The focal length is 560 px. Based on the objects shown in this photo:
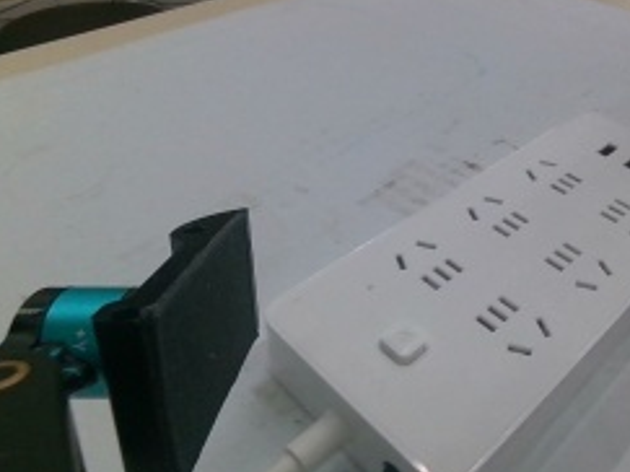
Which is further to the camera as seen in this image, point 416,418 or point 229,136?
point 229,136

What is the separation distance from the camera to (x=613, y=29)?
0.45 meters

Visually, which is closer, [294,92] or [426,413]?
[426,413]

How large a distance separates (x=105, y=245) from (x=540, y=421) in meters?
0.19

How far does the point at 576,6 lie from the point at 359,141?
0.31 metres

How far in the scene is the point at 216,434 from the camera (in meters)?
0.19

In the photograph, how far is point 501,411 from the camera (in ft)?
0.52

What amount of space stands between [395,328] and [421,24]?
34.2 cm

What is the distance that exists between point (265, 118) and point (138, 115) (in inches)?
2.87

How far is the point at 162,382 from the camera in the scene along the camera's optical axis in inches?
2.91

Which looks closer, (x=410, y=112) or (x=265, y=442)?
(x=265, y=442)

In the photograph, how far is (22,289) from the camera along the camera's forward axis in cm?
24.5

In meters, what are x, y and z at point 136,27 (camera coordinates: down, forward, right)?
(-0.157, 0.448, -0.132)

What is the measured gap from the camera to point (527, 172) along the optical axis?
245mm

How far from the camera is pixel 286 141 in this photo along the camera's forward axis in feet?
1.06

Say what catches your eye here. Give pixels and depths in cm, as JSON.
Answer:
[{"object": "strip", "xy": [501, 304], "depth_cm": 18.8}]

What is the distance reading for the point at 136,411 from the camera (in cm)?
7.5

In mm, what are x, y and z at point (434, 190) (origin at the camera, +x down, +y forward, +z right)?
(-23, 285, 62)
